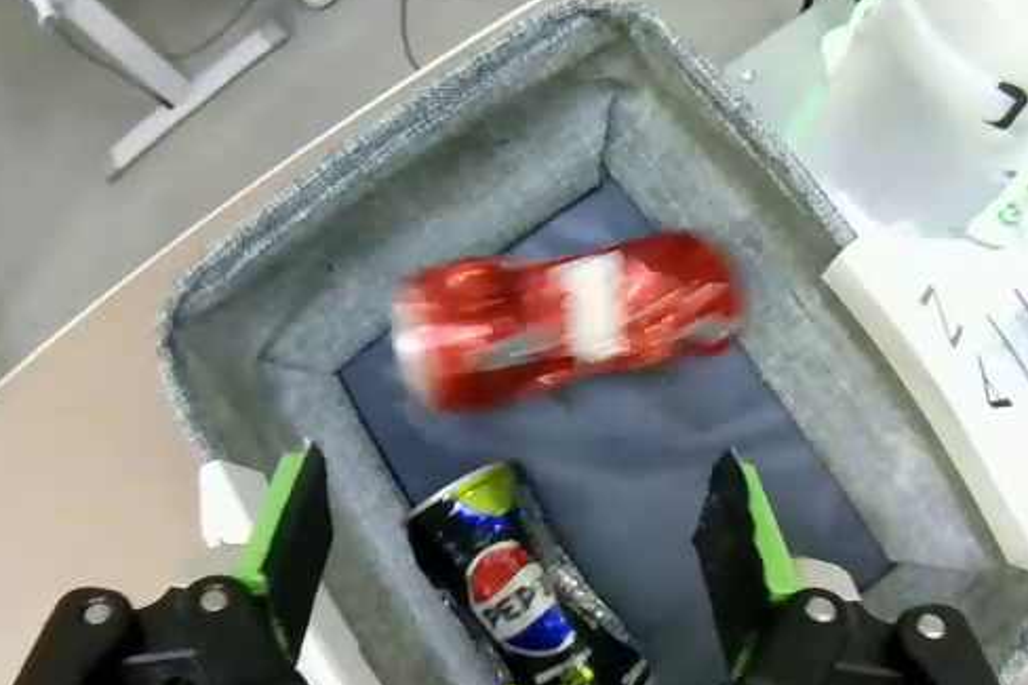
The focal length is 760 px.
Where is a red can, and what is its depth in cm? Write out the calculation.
Pixel: (571, 321)
Opposite edges: (554, 260), (583, 376)
Apparent size = √((583 - 554)² + (376 - 260)²) = 120 px
Real size ≈ 4.6 cm
Depth = focal length · real size / apparent size = 760 · 4.6 / 120 = 29.1 cm
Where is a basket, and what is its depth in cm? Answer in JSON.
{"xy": [418, 184], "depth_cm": 30.8}
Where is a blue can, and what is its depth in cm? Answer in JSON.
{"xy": [521, 595], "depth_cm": 26.5}
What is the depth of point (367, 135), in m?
0.267
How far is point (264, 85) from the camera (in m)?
1.461
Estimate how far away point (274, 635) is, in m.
0.093
